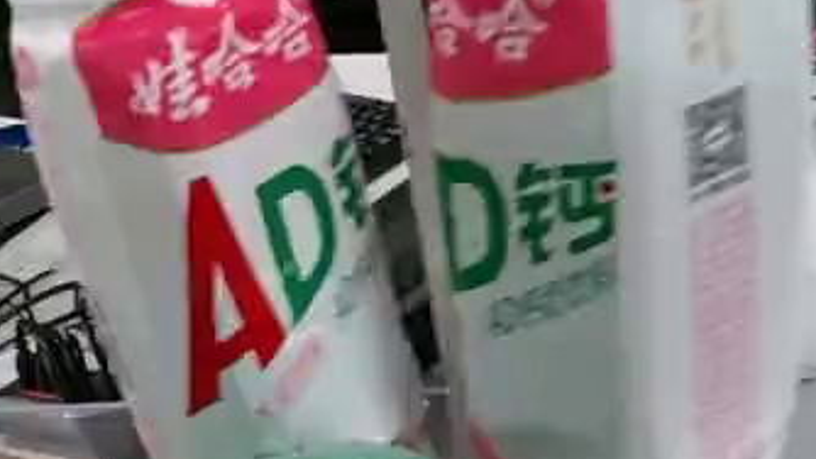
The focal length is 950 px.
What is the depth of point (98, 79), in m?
0.149
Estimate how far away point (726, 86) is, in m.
0.133
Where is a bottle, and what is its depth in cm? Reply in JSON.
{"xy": [619, 10], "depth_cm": 12.6}
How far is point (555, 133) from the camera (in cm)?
13.7
